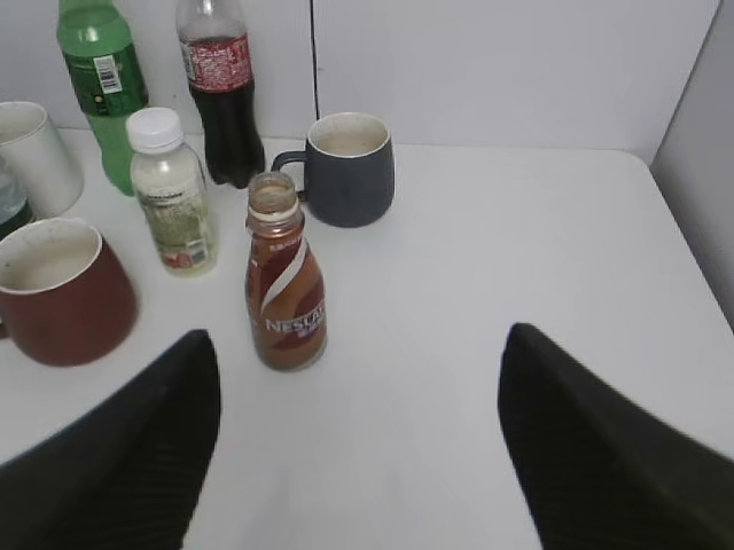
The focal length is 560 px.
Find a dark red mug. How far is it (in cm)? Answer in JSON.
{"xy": [67, 295], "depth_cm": 37.5}
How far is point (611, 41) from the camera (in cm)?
54.0
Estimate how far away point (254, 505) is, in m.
0.354
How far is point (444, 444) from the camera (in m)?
0.380
